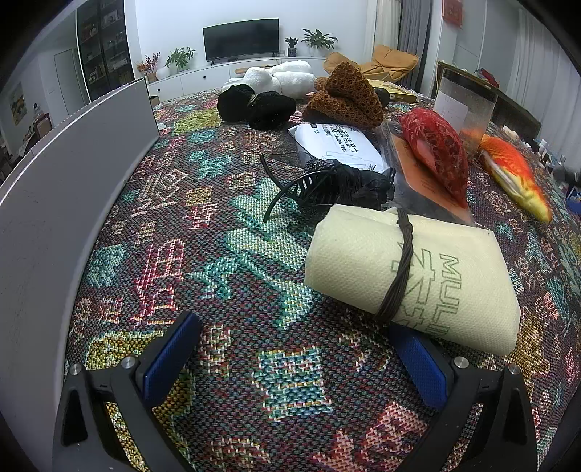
Input: Find the depth of the low white cabinet @ (217, 74).
Output: 190.7 cm
Input: Pick the nearer of pixel (452, 202) and pixel (281, 72).
Output: Pixel (452, 202)
Input: Which would the camera see as farther away: pixel (236, 291) or pixel (220, 207)?
Output: Pixel (220, 207)
Input: Determine the distance from the low white cabinet @ (217, 74) to pixel (220, 207).
Output: 280.1 cm
Input: Estimate the distance that separates pixel (214, 187) and pixel (452, 202).
Output: 19.6 cm
Input: From where this photo was taken, how far away is pixel (214, 187)?
Output: 17.7 cm
Input: distance from camera to pixel (336, 115)?
Output: 19.5 cm
